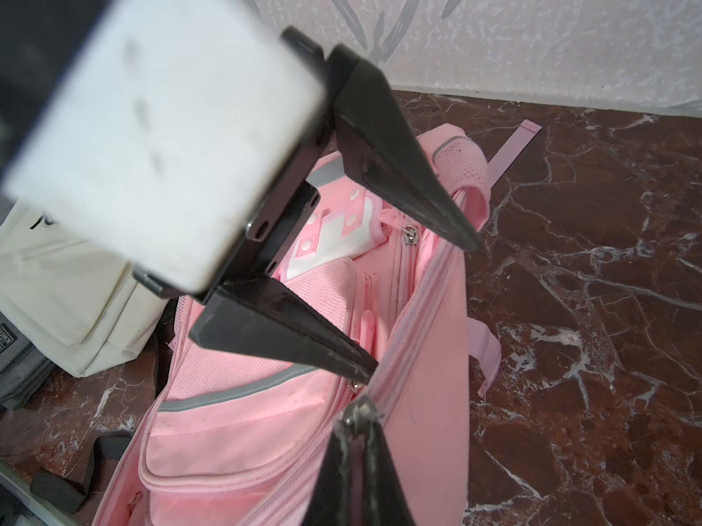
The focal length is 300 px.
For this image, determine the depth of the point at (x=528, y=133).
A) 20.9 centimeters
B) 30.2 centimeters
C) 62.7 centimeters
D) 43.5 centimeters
D
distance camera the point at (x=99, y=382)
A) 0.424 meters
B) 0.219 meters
A
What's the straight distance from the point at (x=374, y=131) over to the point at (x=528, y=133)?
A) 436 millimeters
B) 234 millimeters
A
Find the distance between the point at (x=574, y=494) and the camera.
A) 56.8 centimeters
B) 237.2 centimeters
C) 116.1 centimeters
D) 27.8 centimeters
D
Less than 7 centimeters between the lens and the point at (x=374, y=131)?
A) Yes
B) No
B
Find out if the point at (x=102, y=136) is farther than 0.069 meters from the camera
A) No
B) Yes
A
